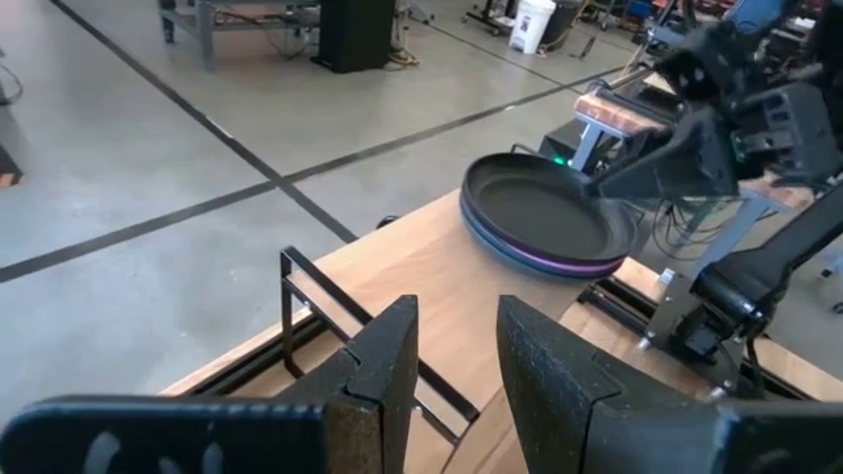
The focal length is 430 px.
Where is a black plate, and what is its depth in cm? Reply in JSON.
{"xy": [528, 203], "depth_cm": 52.3}
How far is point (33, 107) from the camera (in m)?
2.282
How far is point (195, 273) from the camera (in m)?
1.647
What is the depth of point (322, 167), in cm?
243.9
